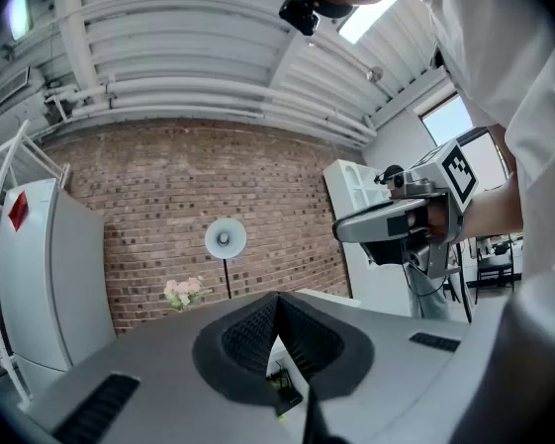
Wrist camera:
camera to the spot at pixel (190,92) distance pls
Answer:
1.11 m
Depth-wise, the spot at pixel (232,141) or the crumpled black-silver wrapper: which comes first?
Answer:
no crumpled black-silver wrapper visible
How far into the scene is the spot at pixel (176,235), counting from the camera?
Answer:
1.09 m
